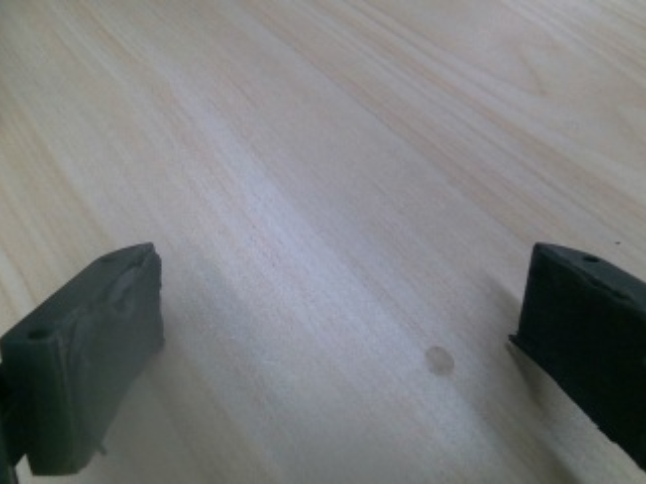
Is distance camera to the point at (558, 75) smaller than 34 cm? Yes.
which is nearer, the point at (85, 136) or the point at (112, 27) point at (85, 136)
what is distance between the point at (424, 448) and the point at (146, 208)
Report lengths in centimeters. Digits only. 8.9
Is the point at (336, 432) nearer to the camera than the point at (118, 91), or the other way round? point at (336, 432)
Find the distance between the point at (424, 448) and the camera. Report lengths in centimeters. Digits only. 9.0
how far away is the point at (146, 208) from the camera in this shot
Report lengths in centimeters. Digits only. 11.5
